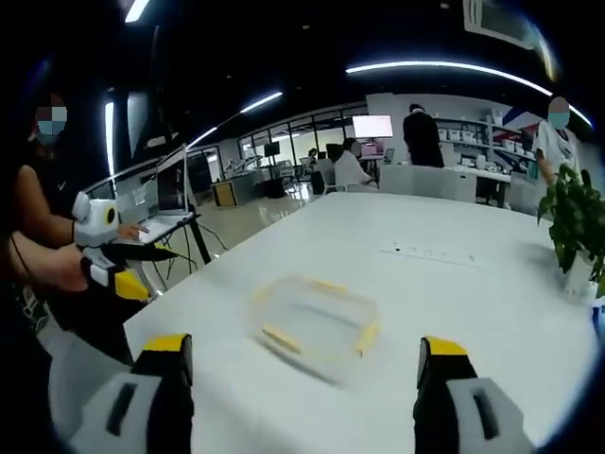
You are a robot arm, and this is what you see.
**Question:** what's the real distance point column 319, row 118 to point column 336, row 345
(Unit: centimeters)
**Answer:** About 616.1 centimeters, straight-line.

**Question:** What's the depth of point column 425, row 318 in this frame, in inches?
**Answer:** Estimated at 10.6 inches.

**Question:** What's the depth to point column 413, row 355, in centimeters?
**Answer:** Around 21.8 centimeters.

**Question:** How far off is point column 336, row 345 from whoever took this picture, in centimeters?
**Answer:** That's 26.8 centimeters.

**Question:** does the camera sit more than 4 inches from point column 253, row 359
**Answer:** Yep

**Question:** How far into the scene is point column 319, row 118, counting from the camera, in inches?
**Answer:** 199.8 inches or so.

